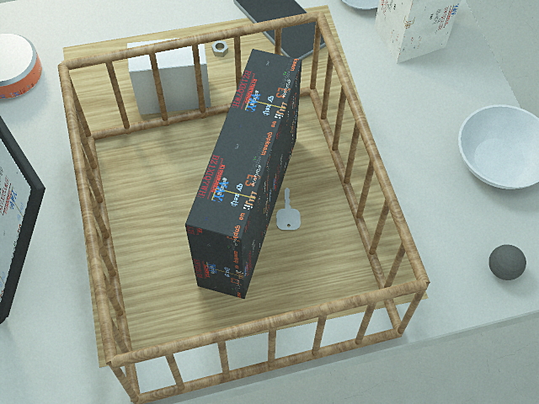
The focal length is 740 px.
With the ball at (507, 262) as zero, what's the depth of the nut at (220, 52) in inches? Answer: By about 6.7in.
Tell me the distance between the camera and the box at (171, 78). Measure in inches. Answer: Roughly 34.6in.
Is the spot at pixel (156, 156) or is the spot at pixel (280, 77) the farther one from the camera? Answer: The spot at pixel (156, 156) is further away.
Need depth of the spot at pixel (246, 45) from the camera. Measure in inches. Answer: 38.9in or so.
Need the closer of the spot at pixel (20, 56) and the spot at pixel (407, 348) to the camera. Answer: The spot at pixel (407, 348) is nearer.
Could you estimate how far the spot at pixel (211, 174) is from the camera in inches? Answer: Roughly 28.1in.
